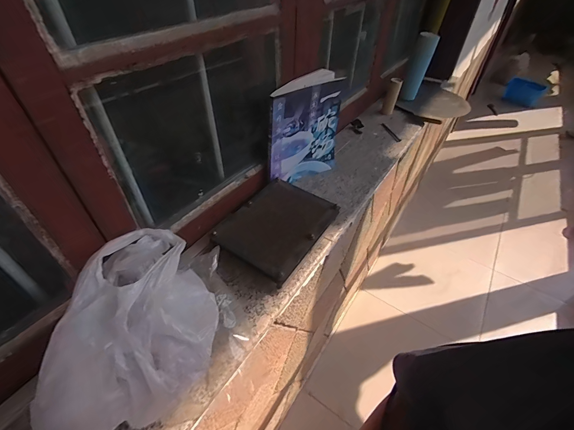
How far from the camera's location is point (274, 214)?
1.650ft

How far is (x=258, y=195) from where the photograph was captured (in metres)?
0.542

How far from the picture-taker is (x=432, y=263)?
1.769 metres

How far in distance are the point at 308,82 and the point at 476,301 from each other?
1.614 meters

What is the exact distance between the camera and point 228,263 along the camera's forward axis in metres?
0.472

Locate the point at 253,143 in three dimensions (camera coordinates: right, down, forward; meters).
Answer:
(-0.085, -0.179, 0.728)

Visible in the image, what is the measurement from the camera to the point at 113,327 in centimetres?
27.1

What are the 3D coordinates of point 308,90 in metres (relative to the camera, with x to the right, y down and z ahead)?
(0.037, -0.220, 0.514)

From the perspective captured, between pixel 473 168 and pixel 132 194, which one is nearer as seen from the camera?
pixel 132 194

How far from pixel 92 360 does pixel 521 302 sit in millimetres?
1890

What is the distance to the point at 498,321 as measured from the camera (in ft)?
5.150

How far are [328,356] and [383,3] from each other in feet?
4.569

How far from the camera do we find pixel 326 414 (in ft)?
3.969

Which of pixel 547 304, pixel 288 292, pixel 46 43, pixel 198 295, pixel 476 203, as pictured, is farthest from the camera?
pixel 476 203

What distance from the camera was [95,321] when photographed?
0.871 feet

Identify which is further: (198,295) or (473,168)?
(473,168)

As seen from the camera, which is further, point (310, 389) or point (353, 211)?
point (310, 389)

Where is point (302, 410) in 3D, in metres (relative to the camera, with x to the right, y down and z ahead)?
(0.066, 0.813, 1.205)

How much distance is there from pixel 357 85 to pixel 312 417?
4.173ft

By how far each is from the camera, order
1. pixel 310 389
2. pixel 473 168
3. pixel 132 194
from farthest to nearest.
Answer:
pixel 473 168
pixel 310 389
pixel 132 194

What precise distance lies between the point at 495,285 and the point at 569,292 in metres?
0.309

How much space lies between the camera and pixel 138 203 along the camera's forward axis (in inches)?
16.78

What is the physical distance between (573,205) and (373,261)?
5.197ft
